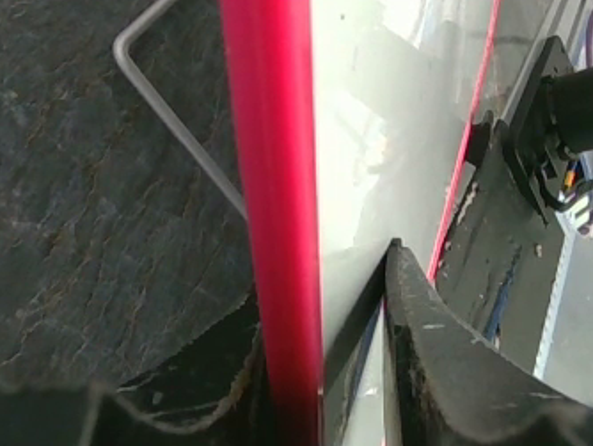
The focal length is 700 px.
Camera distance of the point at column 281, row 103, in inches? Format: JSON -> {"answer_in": 2.3}
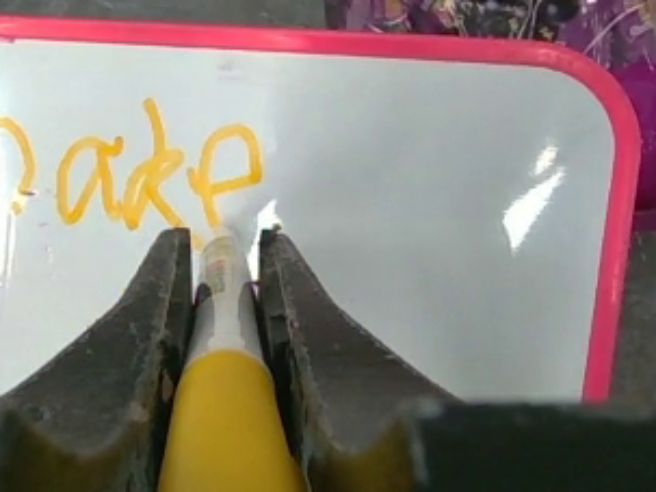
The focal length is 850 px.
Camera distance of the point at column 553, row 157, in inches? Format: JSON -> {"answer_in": 8.0}
